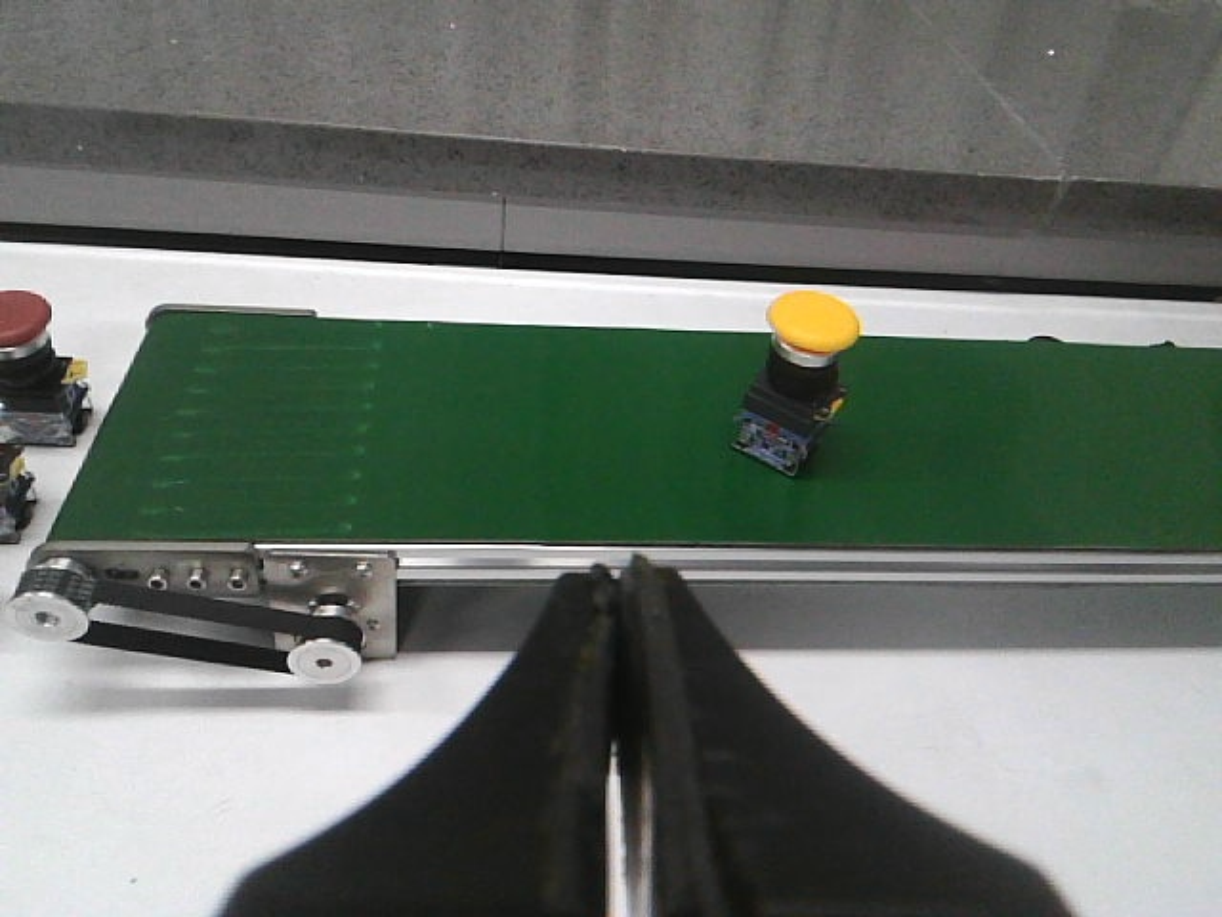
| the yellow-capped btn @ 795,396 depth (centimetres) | 39 |
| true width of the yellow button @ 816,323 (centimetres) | 4 |
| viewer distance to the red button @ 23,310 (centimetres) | 44 |
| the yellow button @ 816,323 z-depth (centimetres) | 38 |
